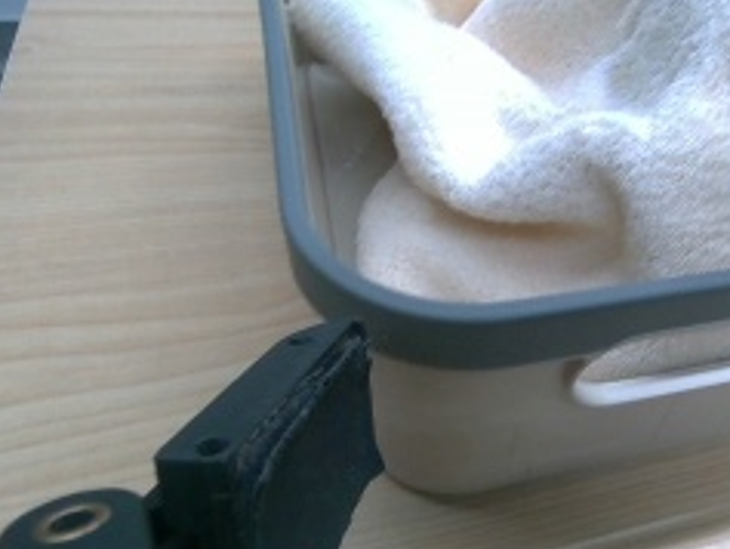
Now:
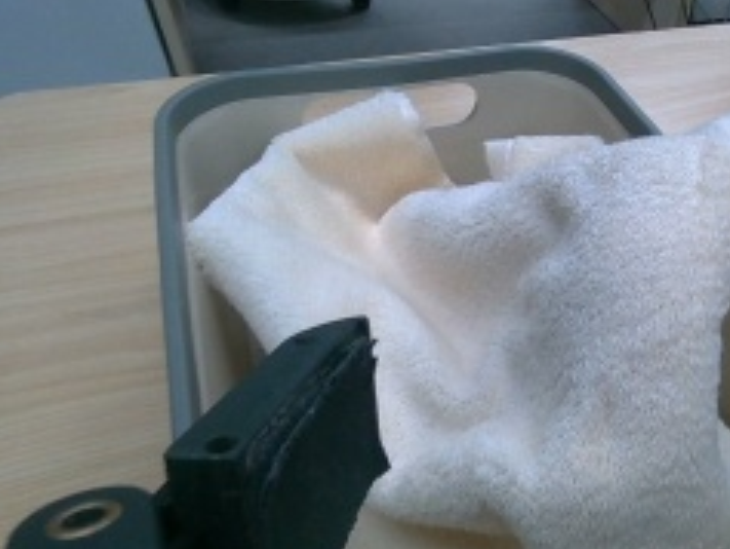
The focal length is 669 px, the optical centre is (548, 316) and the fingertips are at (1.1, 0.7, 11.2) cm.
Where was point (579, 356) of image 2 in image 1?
[702, 20]
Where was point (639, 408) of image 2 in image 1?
out of view
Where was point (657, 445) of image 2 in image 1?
out of view
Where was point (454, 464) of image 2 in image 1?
[555, 136]
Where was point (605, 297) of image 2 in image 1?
out of view
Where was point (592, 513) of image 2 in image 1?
[708, 163]
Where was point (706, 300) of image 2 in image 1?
out of view
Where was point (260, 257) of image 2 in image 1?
out of view
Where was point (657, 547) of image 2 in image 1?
out of view
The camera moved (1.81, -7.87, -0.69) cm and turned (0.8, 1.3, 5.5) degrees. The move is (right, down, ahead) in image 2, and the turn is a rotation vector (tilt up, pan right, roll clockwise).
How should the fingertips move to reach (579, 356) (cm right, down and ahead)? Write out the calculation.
Same point in image 1: (702, 20)
Lens distortion: small
Without the rotation = (702, 20) rotated by (-0.8, -1.3, -5.5) degrees = (657, 20)
Disparity in y = 20 - 356 = -336 px
Pixels from centre = 20 - 316 = -296 px
Depth = (focal length * move down - pixels from centre * move ahead) / disparity = (669 * (-7.87) - (-296) * (-0.69)) / (-336) = (-5265.03 - 204.24) / (-336) = -5469.27 / (-336) = 16.3 cm
Right of the camera = (x - centre x) * depth / focal length = (579 - 548) * 16.3 / 669 = 0.8 cm
Down from the camera = (y - centre y) * depth / focal length = (356 - 316) * 16.3 / 669 = 1.0 cm
Offset = (right, down, depth) - fingertips = (0.8, 1.0, 16.3) - (1.1, 0.7, 11.2) = (-0.3, 0.3, 5.1) cm
Would closing now pinch that exact spot? no
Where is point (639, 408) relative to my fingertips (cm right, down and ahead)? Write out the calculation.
Same point in image 1: out of view, so can't triangulate
Depth ~ 15.4 cm
Right of the camera = (x - centre x) * depth / focal length = (639 - 548) * 15.4 / 669 = 2.1 cm
Down from the camera = (y - centre y) * depth / focal length = (408 - 316) * 15.4 / 669 = 2.1 cm
Offset = (right, down, depth) - fingertips = (2.1, 2.1, 15.4) - (1.1, 0.7, 11.2) = (1.0, 1.4, 4.2) cm
Would closing now pinch that exact spot? no
